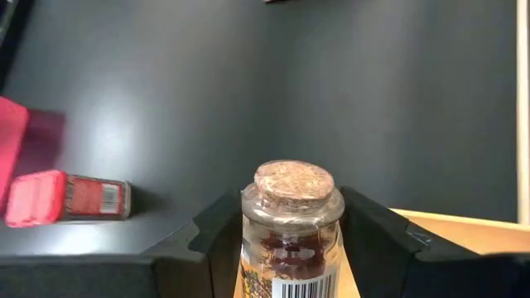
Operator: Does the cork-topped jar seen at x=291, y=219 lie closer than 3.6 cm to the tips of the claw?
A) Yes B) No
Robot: A
